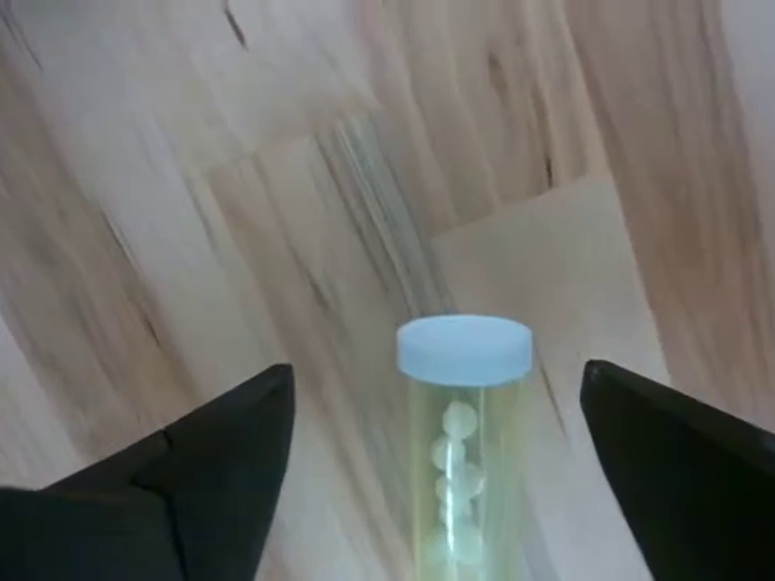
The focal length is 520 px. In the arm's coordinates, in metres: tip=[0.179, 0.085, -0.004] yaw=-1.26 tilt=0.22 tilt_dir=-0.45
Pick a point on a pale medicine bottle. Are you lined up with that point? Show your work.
Pale medicine bottle: at (465, 460)
Where the gripper would land: (435, 380)
Error right in the image ≈ 0.009 m
Error up in the image ≈ -0.023 m
Image right, in the arm's axes = (cos(yaw), sin(yaw)) = (cos(-1.26), sin(-1.26)) = (0.306, -0.952)
Image up, in the arm's axes = (-sin(yaw), cos(yaw)) = (0.952, 0.306)
Move = error right × image right + error up × image up = 0.009 × (0.306, -0.952) + (-0.023) × (0.952, 0.306) = (-0.019, -0.016) m
New position = tip + move = (0.179, 0.085) + (-0.019, -0.016) = (0.160, 0.069) m
Distance to move = √((-0.019)² + (-0.016)²) = 0.025 m
Lined up (within 0.02 m)? 0.025 ≥ 0.02, so no
